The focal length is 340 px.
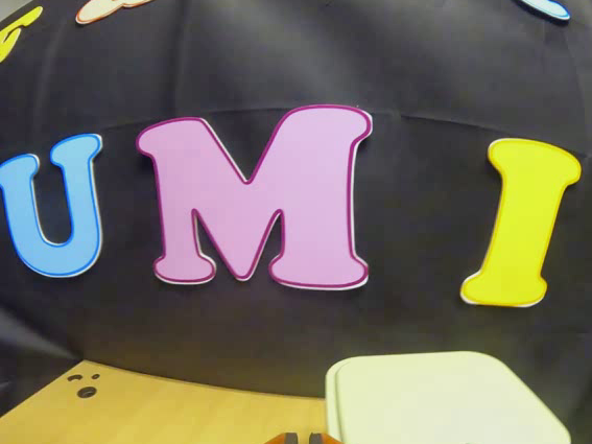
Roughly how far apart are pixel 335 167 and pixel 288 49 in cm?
21.7

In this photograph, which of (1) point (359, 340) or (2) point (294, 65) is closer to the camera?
(2) point (294, 65)

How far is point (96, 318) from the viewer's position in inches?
24.37

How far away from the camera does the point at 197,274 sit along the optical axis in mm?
541

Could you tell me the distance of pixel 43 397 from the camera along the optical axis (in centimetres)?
56.1

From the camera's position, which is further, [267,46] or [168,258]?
[168,258]

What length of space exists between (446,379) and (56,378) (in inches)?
37.62

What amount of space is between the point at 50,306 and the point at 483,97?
96.7 centimetres

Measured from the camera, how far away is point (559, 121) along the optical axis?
15.16 inches

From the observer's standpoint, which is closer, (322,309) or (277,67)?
(277,67)

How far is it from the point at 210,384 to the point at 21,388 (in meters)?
0.634

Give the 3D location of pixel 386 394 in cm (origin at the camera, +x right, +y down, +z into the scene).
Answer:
(8.4, 17.3, 25.9)

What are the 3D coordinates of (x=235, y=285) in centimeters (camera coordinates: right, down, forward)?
(-10.1, 11.7, 54.3)

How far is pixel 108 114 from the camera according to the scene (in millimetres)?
482

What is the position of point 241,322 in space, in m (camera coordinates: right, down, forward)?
(-0.098, 0.200, 0.571)

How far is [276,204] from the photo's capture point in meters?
0.490

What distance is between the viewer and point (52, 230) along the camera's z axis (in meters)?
0.535

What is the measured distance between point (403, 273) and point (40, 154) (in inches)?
27.49

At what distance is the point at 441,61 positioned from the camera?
1.327ft

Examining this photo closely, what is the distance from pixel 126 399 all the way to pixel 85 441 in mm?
182

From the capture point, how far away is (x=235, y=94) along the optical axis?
0.459 m
